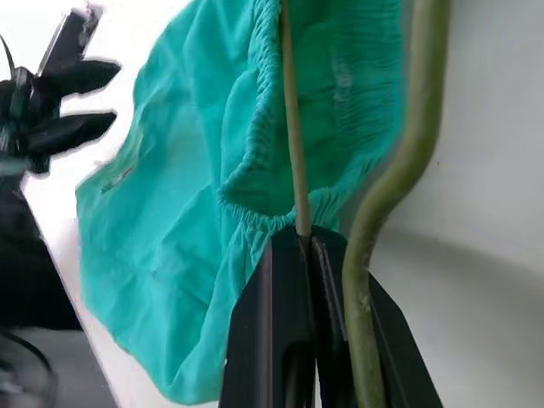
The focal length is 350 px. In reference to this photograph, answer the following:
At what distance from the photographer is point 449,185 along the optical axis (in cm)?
14.0

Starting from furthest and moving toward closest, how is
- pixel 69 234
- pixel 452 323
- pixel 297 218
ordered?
pixel 69 234
pixel 452 323
pixel 297 218

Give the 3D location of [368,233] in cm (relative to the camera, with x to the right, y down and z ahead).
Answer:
(1.7, 0.5, 6.1)

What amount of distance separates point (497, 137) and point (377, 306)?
0.353ft

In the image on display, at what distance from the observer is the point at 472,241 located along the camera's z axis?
5.12 inches

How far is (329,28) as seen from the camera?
0.151 meters

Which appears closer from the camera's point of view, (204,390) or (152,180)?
(204,390)

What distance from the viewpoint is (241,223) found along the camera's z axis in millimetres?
111

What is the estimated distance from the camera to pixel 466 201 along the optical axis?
13.5 cm

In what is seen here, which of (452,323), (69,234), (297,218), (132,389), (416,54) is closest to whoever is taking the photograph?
(416,54)

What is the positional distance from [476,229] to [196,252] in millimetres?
125

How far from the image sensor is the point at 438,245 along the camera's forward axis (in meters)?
0.136

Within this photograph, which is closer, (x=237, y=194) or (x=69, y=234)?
(x=237, y=194)

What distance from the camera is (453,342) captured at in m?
0.125

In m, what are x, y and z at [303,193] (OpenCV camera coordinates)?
(0.008, -0.003, 0.092)

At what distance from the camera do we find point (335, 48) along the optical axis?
5.96 inches

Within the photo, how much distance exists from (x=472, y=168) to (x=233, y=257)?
3.91 inches

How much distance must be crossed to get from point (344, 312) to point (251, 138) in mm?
63

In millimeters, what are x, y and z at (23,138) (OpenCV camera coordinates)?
(-181, -48, 247)

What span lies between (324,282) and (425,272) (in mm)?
84

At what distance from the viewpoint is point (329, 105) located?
0.147m

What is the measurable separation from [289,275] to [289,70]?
6.3cm

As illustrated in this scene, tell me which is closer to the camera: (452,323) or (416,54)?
(416,54)
